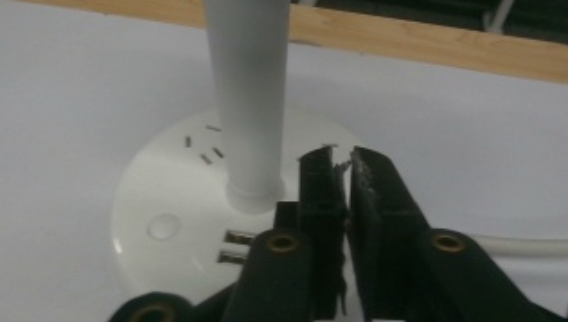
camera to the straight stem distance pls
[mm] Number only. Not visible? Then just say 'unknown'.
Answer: 108
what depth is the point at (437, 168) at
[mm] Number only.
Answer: 216
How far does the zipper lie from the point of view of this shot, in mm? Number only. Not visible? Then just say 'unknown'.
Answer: unknown
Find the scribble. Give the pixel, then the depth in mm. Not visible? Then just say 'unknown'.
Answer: unknown
